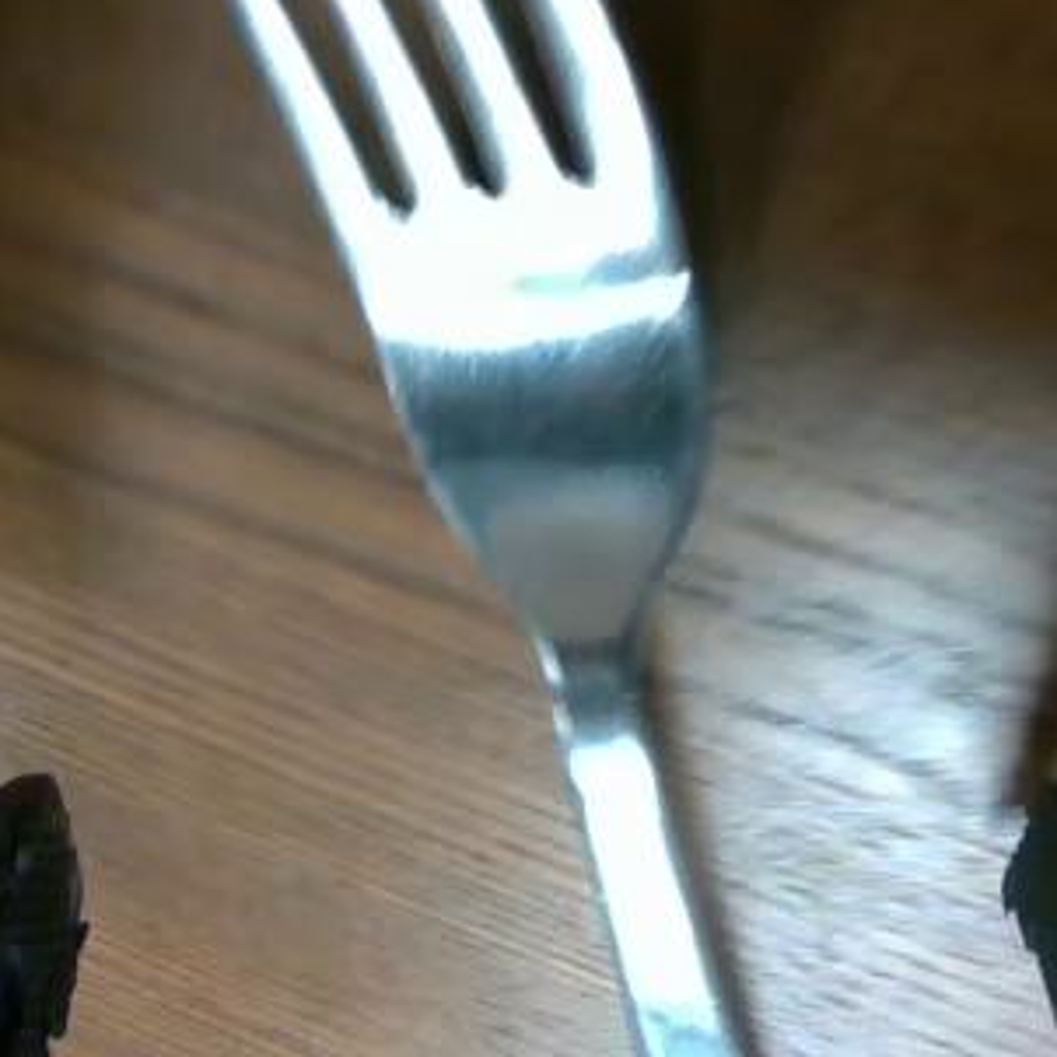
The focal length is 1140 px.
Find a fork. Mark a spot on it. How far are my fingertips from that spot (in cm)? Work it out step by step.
Where the fingertips would meet: at (540, 840), depth ≈ 9.5 cm
Fork: at (519, 271), depth ≈ 8.8 cm
Ahead = object depth − fingertip depth = 8.8 − 9.5 = -0.7 cm
Right of the fingertips ≈ -0.2 cm
Down from the fingertips ≈ -4.7 cm
Straight-line distance = √(ahead² + right² + down²) = √((-0.7)² + (-0.2)² + (-4.7)²) = 4.8 cm
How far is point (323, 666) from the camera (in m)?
0.11
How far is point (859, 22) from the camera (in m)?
0.08
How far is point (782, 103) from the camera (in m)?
0.08
